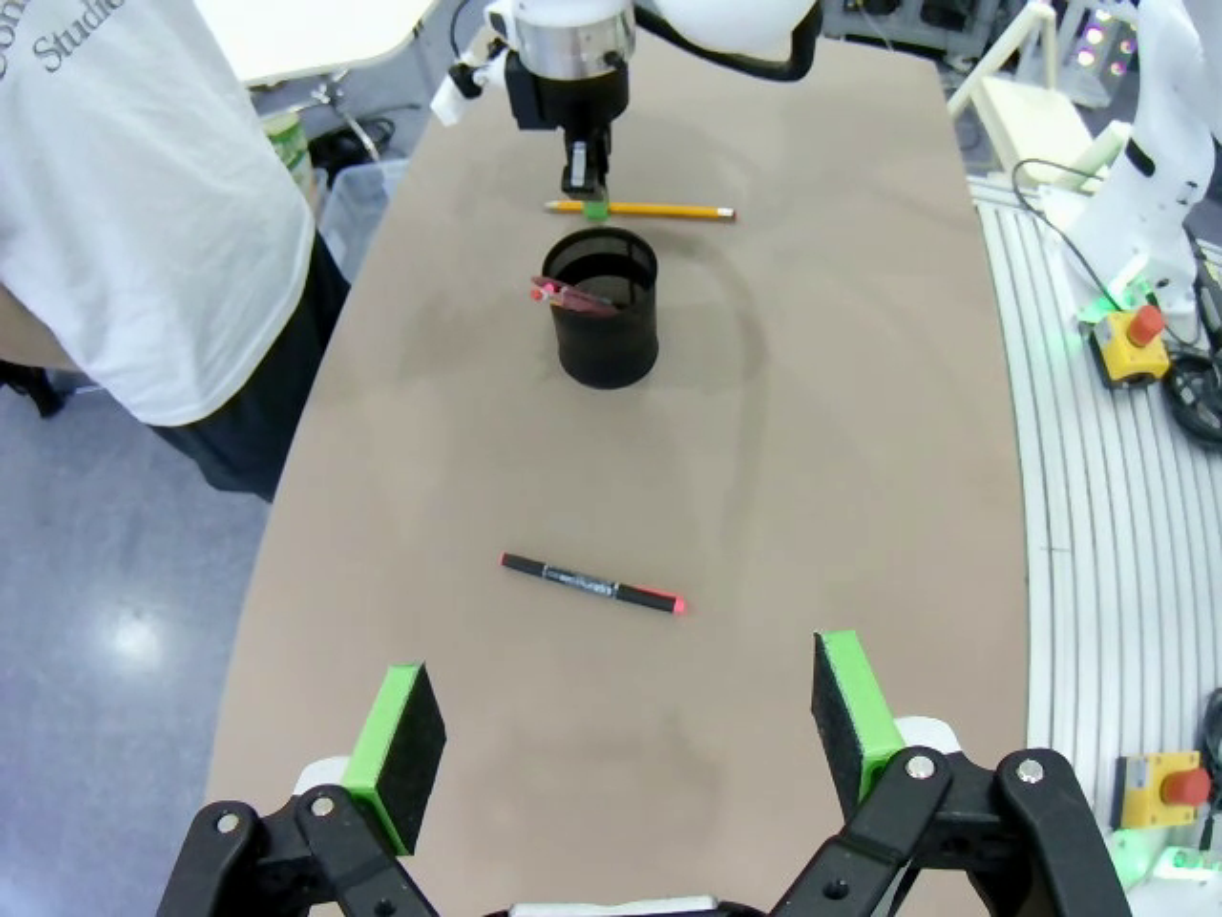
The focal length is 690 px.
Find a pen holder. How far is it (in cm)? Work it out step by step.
Position in the image: (608, 352)
Endpoints: (598, 228), (602, 388)
Apparent size = sqrt((602 - 598)^2 + (388 - 228)^2) = 160 px
True size: about 12.5 cm
Distance from the camera = focal length * true size / apparent size = 690 * 12.5 / 160 = 53.9 cm
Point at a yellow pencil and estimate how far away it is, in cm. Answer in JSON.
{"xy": [680, 211], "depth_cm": 61.3}
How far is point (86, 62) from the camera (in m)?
0.350
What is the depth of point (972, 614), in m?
0.461
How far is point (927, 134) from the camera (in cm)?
66.2
